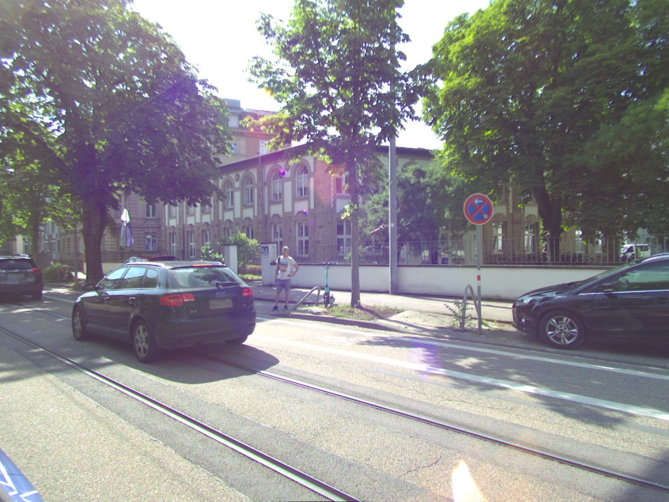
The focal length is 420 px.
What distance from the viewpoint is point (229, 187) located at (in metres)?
31.7

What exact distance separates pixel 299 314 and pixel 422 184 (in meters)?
11.9

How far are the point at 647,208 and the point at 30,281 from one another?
22.6 m

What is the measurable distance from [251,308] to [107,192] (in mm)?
20567

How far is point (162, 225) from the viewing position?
125 ft

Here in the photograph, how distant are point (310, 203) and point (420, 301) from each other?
46.8ft

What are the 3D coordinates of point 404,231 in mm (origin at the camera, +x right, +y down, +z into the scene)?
(3027, -803, 18080)

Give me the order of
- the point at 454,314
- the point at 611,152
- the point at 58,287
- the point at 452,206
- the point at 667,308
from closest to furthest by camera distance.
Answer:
1. the point at 667,308
2. the point at 454,314
3. the point at 611,152
4. the point at 452,206
5. the point at 58,287

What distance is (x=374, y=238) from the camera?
18416 mm

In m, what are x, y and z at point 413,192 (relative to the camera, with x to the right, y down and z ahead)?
(3.78, -2.71, 19.97)

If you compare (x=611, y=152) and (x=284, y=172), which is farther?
(x=284, y=172)

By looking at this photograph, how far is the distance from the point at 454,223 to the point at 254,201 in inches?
593

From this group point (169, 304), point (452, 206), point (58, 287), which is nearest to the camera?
point (169, 304)

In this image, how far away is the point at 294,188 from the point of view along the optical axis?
87.8ft

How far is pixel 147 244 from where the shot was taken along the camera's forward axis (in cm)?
4666

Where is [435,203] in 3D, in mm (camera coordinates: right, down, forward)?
(4698, -2142, 19554)

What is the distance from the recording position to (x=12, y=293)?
13.9m

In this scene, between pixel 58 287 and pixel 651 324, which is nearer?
pixel 651 324

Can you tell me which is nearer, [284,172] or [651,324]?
[651,324]

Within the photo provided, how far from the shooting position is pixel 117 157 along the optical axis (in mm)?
19676

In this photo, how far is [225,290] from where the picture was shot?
5874 millimetres

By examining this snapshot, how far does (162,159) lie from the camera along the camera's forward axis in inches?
809

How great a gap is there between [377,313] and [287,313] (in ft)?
8.25
